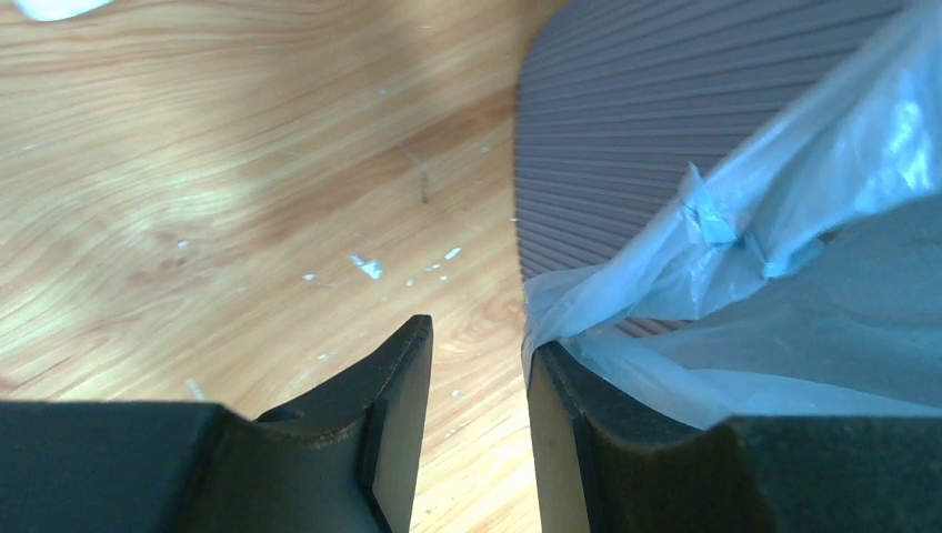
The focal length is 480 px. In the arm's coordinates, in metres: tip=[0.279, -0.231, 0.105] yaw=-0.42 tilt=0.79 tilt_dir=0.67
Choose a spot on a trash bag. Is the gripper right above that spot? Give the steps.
Trash bag: at (777, 260)
Where the gripper would land: (397, 273)
Error right in the image: about 0.052 m
Error up in the image: about 0.029 m
Image right, in the arm's axes = (cos(yaw), sin(yaw)) = (cos(-0.42), sin(-0.42)) = (0.913, -0.408)
Image up, in the arm's axes = (-sin(yaw), cos(yaw)) = (0.408, 0.913)
Move = error right * image right + error up * image up = 0.052 * (0.913, -0.408) + 0.029 * (0.408, 0.913) = (0.059, 0.005) m
Target = tip + move = (0.279, -0.231) + (0.059, 0.005) = (0.338, -0.226) m
Distance to move = sqrt(0.059^2 + 0.005^2) = 0.059 m
Lined up (within 0.02 m)? 0.059 >= 0.02, so no
